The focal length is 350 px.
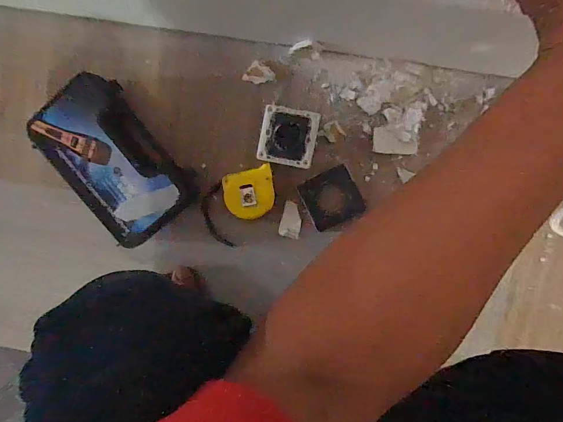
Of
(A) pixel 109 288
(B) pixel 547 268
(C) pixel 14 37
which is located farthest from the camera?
(B) pixel 547 268

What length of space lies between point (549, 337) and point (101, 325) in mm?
661

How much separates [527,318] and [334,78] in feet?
1.62

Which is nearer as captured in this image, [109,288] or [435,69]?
[109,288]

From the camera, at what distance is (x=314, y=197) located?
0.56 m

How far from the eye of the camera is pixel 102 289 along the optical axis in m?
0.25

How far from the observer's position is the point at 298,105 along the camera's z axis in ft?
1.79

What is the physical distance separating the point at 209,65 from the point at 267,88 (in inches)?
4.04

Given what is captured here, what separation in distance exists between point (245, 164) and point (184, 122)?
117mm

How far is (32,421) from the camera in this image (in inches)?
8.49

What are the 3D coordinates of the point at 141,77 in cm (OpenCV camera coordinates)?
(-22.0, -21.0, 52.2)

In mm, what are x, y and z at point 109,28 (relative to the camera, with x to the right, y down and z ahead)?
(-269, -286, 517)

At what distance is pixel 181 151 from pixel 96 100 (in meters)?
0.14

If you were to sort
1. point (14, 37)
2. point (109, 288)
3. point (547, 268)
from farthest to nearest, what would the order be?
1. point (547, 268)
2. point (14, 37)
3. point (109, 288)

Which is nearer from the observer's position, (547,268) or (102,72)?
(102,72)

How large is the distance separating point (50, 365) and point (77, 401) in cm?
3.4

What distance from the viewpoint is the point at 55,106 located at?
0.49 m

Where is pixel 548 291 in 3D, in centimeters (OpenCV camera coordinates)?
(42.1, 12.8, 59.2)

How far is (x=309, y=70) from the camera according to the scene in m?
0.53

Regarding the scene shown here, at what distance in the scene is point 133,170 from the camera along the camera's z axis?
1.615 feet

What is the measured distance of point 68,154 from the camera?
1.568 ft

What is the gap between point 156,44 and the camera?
0.53 meters
